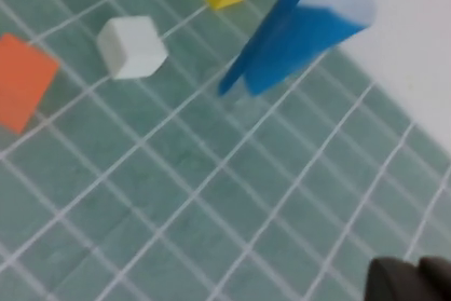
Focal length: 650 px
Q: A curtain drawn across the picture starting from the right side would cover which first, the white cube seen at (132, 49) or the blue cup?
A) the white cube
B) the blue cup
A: B
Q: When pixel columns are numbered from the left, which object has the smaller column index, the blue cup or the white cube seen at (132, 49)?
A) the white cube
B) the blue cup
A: A
